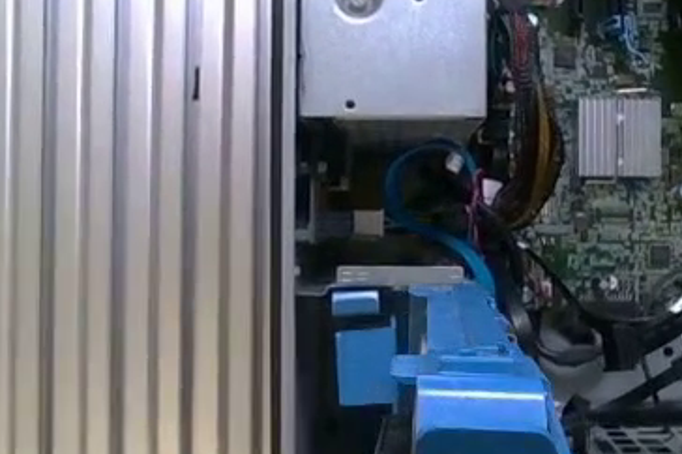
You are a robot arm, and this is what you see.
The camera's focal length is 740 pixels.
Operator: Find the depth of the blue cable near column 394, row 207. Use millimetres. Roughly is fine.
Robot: 319
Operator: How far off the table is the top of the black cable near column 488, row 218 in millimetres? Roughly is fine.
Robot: 97
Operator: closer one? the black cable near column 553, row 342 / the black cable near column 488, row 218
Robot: black cable near column 488, row 218
